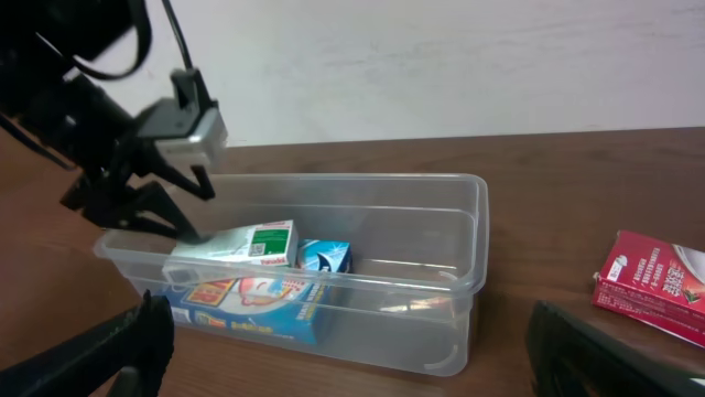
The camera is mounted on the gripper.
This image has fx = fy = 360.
Q: Between the small blue carton near column 325, row 257 and the spot at column 283, row 232, how far is it?
A: 4.7 cm
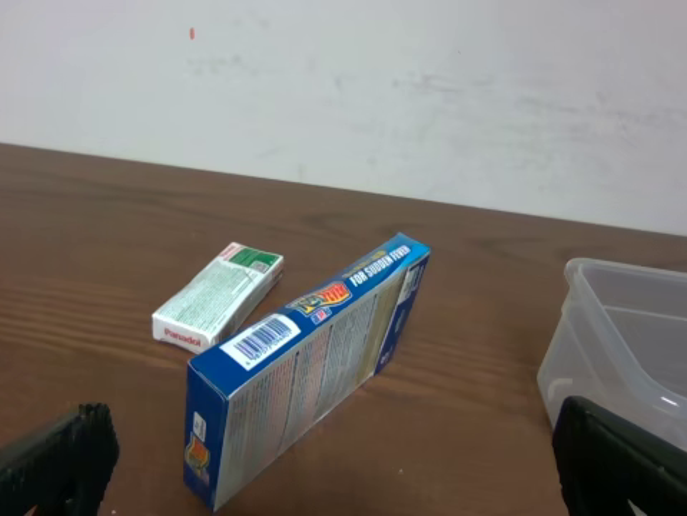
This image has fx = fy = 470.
Q: Between the blue carton near column 308, row 366 and the spot at column 418, row 476, how far is it?
A: 10.5 cm
